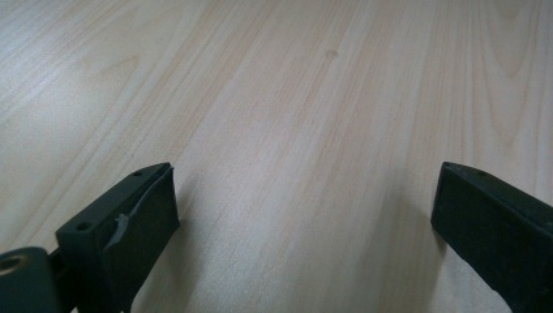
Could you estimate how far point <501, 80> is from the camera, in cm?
13.3 cm

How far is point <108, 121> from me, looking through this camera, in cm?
12.1 cm

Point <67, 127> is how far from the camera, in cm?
12.0 cm

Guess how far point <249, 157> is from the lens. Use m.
0.113 m

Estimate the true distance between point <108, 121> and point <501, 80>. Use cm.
18.0 cm

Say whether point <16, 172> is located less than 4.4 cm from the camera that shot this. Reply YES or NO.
NO

